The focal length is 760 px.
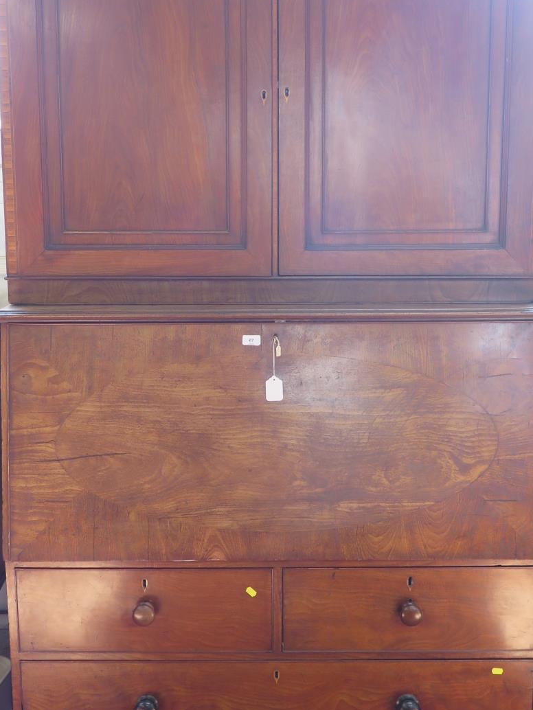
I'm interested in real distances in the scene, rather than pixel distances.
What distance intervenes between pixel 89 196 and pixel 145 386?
18.8 inches

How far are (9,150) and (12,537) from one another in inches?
36.9

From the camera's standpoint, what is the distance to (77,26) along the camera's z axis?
1756mm

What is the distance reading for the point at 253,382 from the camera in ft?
6.08

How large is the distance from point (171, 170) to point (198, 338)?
0.41 m

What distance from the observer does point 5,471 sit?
1855mm

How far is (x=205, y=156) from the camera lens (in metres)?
1.81

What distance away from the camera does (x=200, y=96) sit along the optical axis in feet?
5.86

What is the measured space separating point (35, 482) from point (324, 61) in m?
1.22

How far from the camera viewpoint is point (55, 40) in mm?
1763

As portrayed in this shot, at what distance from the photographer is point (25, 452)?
6.11 feet

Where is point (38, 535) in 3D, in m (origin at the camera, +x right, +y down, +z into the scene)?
(-0.56, 0.44, 1.87)

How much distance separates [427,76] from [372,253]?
43 cm

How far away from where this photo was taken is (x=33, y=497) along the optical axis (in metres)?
1.87

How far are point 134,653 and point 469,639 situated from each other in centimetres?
85

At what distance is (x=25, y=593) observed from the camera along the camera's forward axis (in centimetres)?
192

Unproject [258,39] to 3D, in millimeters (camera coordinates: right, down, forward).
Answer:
(-18, -734, 1757)

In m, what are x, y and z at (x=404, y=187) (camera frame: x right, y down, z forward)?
(0.33, -0.40, 1.83)
